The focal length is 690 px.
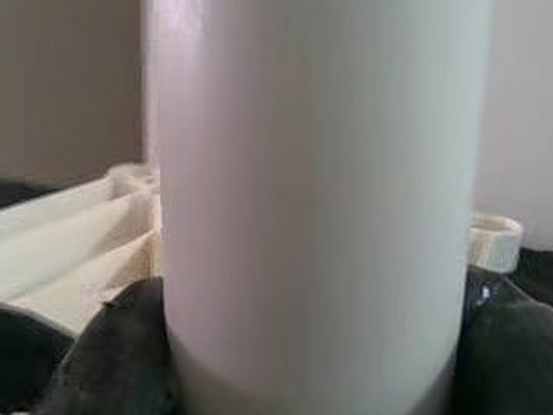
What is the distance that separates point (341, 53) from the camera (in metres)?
0.06

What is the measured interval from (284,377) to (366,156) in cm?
2.2

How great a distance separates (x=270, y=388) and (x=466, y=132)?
1.24 inches

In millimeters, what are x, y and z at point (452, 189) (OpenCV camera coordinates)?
(17, -2, 68)

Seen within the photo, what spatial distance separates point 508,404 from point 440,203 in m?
0.02

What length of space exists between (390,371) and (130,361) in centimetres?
2.6

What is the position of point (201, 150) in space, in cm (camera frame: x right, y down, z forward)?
(-0.7, -0.5, 6.6)

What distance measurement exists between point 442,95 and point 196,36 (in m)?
0.02

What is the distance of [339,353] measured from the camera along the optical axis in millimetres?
64

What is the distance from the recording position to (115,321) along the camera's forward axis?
0.08 metres

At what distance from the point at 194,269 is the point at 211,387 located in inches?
0.48

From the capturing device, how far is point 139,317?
7.6 centimetres

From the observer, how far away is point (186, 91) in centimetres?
6.8

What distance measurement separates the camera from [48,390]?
0.221 ft

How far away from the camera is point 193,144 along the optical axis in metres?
0.07

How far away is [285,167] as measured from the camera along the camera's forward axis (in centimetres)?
6.2

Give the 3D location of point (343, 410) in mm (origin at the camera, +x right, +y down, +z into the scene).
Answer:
(6, 19, 65)

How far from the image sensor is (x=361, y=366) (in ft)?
0.21
